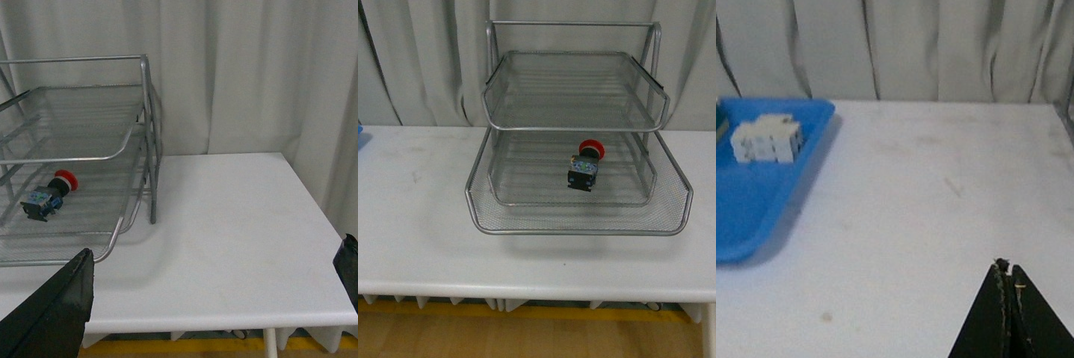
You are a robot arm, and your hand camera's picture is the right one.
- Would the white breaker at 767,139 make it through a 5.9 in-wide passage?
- yes
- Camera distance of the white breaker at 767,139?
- 58.4 cm
